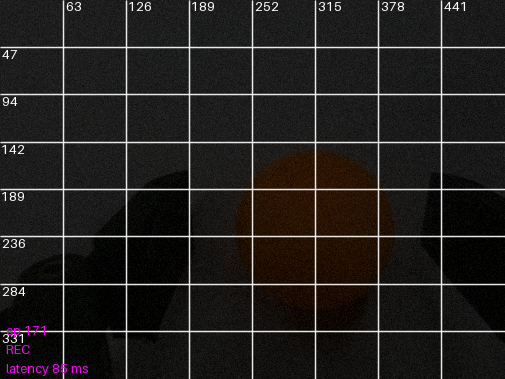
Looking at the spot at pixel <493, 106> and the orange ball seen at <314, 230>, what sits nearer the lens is the orange ball seen at <314, 230>.
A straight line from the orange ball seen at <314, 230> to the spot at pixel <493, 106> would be 126 mm long.
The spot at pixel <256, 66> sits 145 mm from the camera.
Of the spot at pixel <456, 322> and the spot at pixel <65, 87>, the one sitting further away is the spot at pixel <65, 87>.
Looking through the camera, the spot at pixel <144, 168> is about 117 mm away.
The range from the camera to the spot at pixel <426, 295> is 102 mm.
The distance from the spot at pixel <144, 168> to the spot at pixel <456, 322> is 109 mm.
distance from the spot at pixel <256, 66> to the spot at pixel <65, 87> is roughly 74 mm
